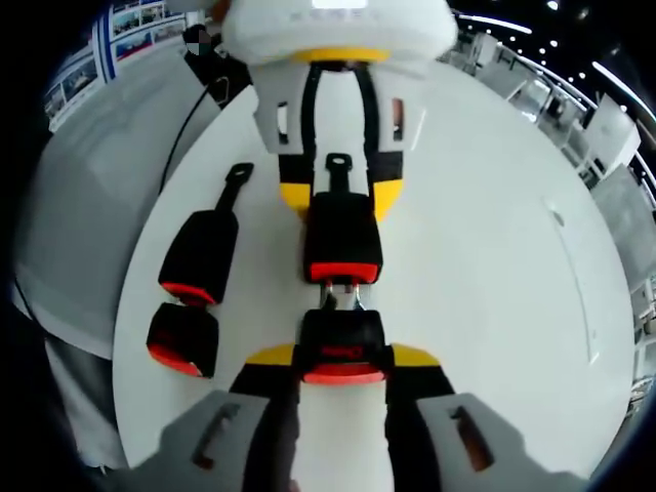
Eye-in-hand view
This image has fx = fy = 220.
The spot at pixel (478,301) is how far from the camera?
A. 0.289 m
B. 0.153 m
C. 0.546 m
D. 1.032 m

B

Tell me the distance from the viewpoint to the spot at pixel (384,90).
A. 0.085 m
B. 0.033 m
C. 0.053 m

A

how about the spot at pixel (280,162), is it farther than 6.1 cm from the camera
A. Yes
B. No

A

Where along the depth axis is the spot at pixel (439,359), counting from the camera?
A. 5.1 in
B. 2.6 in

A

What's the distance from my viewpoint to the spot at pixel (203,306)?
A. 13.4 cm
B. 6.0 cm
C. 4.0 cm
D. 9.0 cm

A

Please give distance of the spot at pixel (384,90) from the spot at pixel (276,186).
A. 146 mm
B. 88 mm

A

